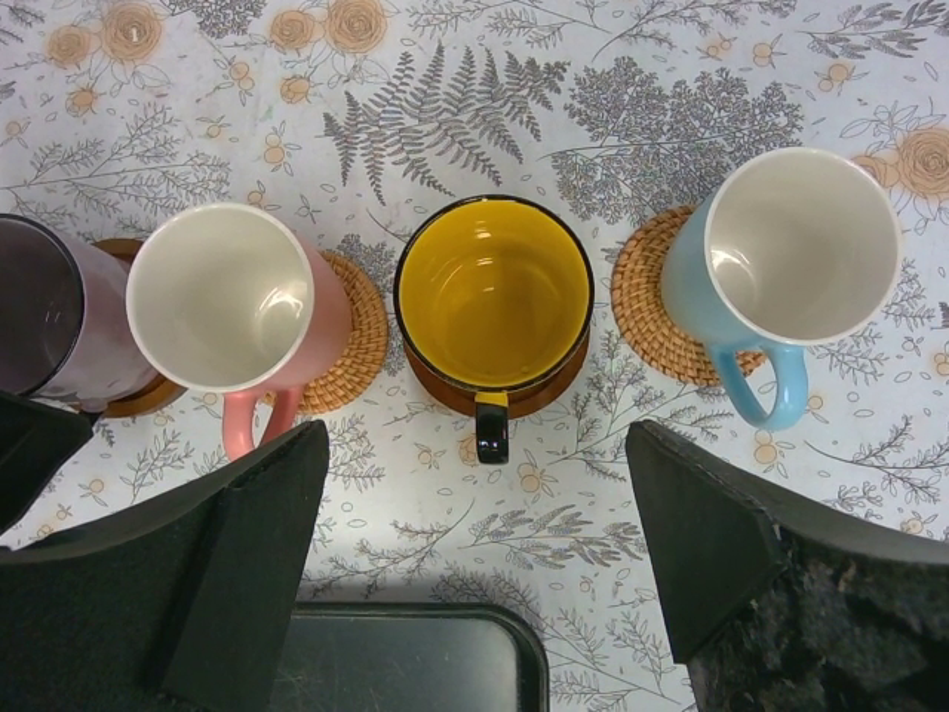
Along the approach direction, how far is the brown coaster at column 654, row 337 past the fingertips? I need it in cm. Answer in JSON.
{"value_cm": 14.8}

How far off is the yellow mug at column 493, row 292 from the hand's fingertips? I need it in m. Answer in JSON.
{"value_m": 0.201}

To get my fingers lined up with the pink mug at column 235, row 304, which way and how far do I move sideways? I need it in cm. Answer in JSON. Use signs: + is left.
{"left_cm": 13.5}

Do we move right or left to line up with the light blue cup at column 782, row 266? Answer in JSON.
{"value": "right"}

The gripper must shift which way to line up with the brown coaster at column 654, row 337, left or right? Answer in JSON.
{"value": "right"}

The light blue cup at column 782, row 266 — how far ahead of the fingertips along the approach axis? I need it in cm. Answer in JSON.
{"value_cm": 15.4}

